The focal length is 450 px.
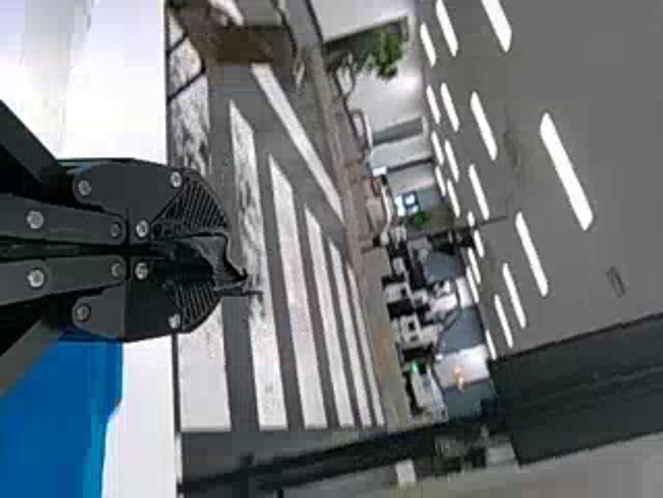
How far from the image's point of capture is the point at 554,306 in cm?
591.4

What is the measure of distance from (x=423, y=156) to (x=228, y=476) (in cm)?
710.4

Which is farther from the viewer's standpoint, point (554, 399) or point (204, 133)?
point (204, 133)

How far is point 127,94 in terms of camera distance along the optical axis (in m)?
0.558

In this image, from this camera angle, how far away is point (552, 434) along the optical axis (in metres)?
1.333

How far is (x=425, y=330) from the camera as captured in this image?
29.897 ft

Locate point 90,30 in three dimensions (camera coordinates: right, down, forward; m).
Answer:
(-0.264, -0.241, 0.517)

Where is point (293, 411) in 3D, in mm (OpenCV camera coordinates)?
(-239, 1048, 2927)

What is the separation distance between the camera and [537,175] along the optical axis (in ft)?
17.013

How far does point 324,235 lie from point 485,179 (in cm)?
325.4

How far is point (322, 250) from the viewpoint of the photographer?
16.374 feet

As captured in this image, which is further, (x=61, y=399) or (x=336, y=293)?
(x=336, y=293)

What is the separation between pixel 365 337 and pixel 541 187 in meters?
3.053

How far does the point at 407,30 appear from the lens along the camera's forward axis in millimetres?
7695

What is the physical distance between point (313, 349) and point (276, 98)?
2673mm

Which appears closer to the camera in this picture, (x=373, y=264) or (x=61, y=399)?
(x=61, y=399)

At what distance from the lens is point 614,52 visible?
2.929 metres
